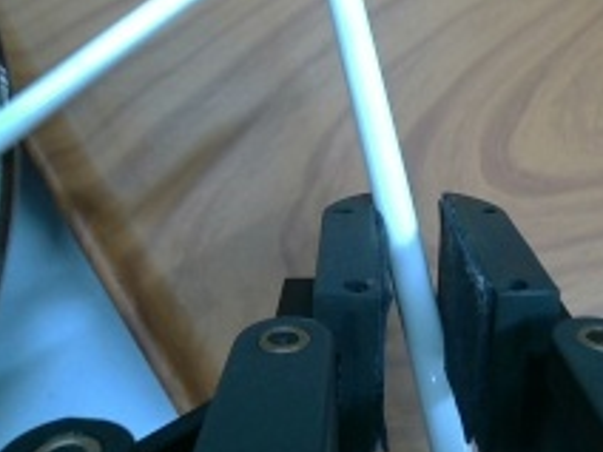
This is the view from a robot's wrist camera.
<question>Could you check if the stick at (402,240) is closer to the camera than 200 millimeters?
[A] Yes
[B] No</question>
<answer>A</answer>
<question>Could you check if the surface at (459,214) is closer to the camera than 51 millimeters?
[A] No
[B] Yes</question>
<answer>A</answer>
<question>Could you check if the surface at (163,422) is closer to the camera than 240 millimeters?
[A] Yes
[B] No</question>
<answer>A</answer>
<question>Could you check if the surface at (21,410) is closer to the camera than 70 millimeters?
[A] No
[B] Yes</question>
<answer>A</answer>
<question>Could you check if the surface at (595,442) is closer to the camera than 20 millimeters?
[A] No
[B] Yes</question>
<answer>A</answer>
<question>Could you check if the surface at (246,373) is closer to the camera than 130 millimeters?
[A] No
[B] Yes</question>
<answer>B</answer>
